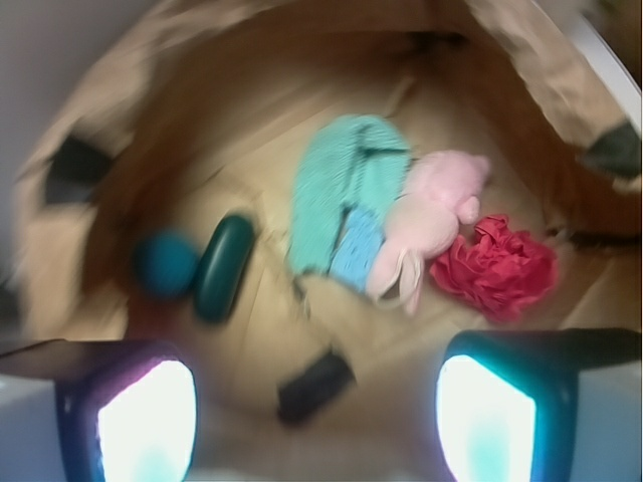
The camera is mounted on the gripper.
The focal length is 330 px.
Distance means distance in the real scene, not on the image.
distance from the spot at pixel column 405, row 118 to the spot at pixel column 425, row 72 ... 3.4 cm
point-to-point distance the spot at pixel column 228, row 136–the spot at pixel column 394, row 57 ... 12.1 cm
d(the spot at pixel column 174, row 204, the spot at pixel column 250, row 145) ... 6.5 cm
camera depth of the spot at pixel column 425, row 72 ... 20.8 cm
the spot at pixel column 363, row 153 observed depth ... 20.0 cm
